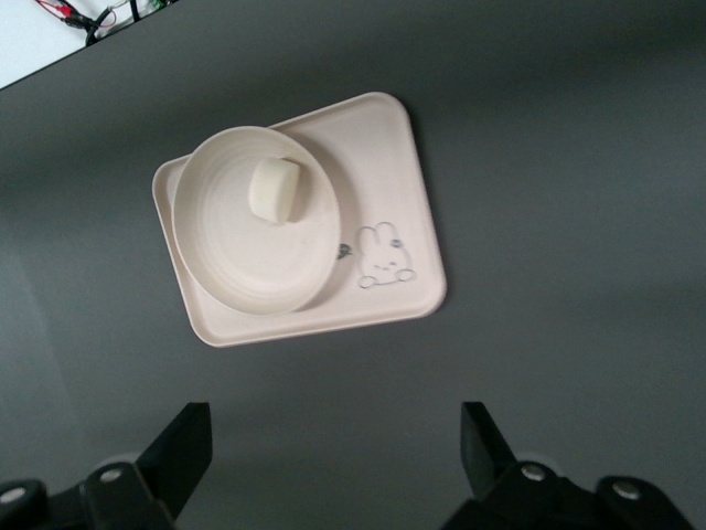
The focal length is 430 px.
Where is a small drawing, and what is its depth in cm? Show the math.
Location: (383, 256)
Edges: (376, 224), (387, 284)
Size in pixels = sqrt((387 - 376)^2 + (284 - 224)^2) = 61 px
True size ≈ 6.1 cm
Depth = focal length * true size / size in pixels = 430 * 6.1 / 61 = 43.0 cm
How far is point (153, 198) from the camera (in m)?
0.49
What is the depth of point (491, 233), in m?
0.40
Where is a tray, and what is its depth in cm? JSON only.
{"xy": [388, 278], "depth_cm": 42.9}
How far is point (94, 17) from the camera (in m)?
0.47
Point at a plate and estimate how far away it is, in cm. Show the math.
Location: (260, 267)
Edges: (257, 127), (257, 314)
Size in pixels = 314 - 127 = 187 px
True size ≈ 19.9 cm
Depth = focal length * true size / size in pixels = 430 * 19.9 / 187 = 45.8 cm
